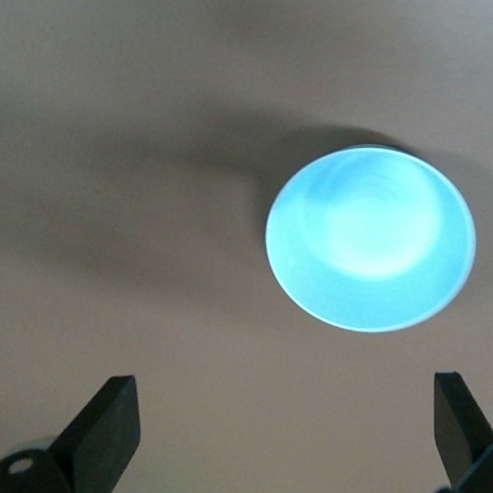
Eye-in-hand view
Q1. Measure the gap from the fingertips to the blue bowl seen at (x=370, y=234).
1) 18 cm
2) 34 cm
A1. 1

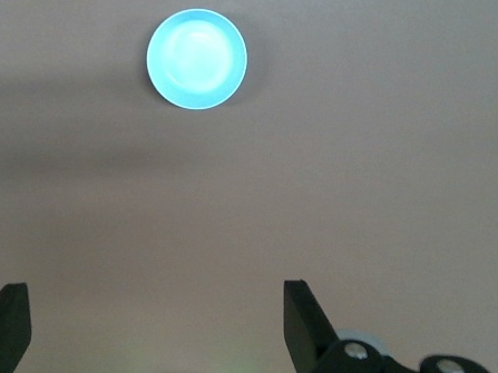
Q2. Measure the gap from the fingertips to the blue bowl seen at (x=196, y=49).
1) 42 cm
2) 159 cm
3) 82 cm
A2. 1

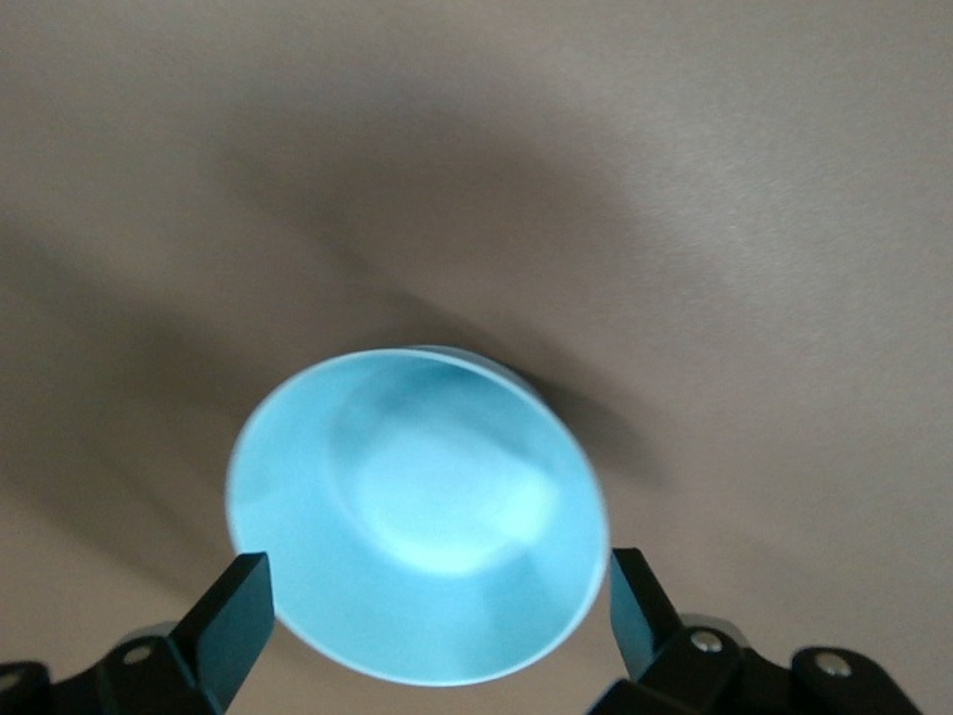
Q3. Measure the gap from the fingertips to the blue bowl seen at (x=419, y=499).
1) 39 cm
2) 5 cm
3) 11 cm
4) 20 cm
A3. 2

